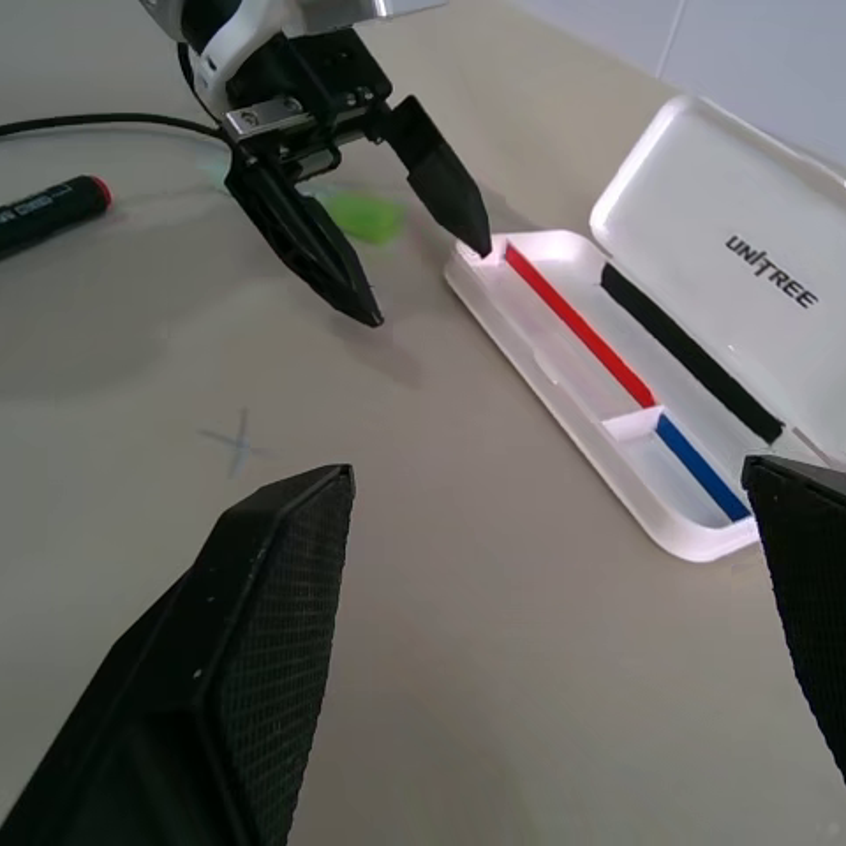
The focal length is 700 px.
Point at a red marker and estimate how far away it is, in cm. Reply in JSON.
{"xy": [22, 215], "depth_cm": 30.4}
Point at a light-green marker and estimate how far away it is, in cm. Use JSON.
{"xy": [362, 215], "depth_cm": 38.7}
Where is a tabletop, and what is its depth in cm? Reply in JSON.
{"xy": [238, 441], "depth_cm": 24.9}
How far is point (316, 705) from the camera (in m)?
0.08
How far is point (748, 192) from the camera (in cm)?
33.8
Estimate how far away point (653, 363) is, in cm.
33.8
